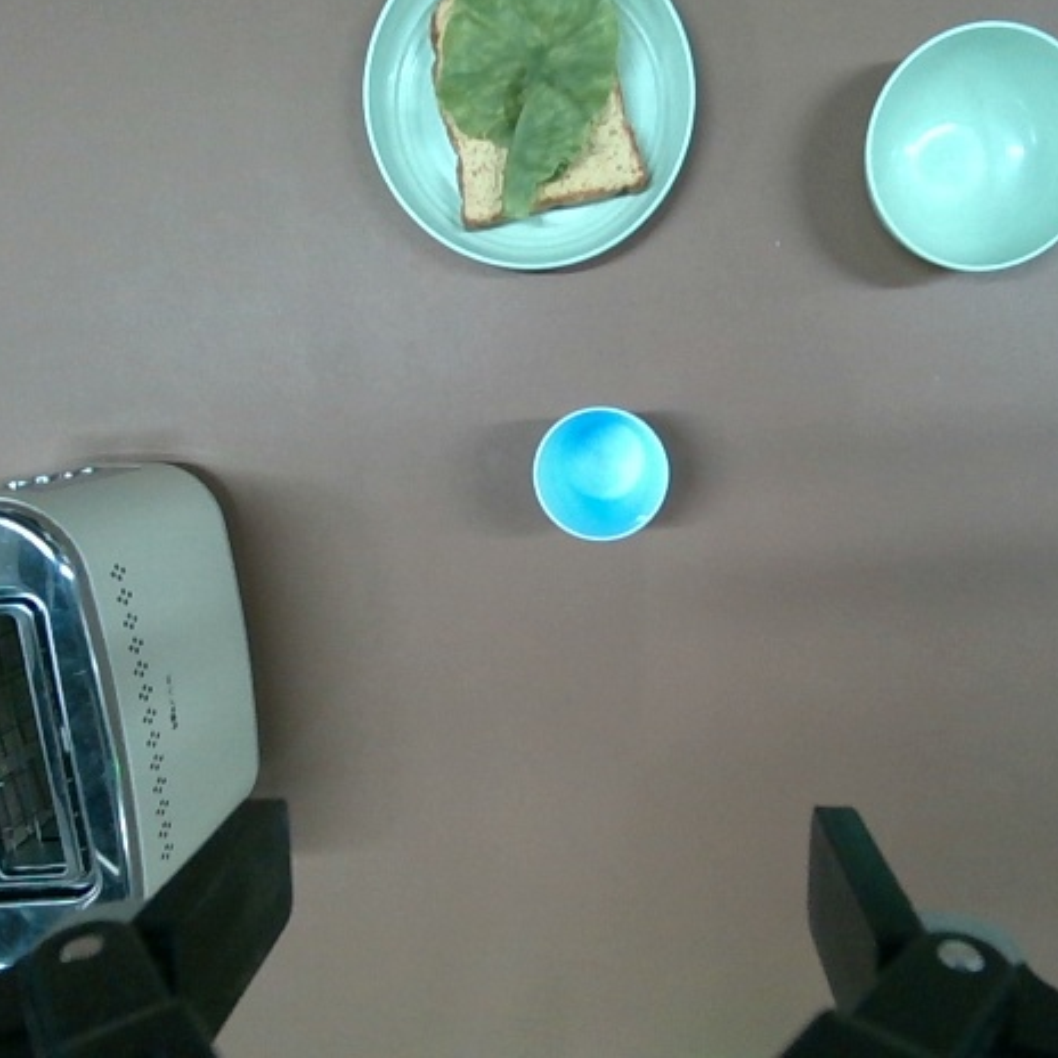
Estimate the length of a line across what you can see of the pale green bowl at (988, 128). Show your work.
Real span: about 13.5 cm
Opposite edges: (985, 21), (985, 270)
Span in pixels = 270 - 21 = 249 px
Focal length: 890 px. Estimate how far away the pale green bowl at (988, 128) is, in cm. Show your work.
Depth = focal length * real span / span in pixels = 890 * 13.5 / 249 = 48.3 cm
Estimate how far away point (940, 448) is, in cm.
58.1
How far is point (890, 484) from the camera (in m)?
0.58
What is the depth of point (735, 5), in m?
0.54
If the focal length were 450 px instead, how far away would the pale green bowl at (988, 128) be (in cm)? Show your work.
Depth = focal length * real span / span in pixels = 450 * 13.5 / 249 = 24.4 cm
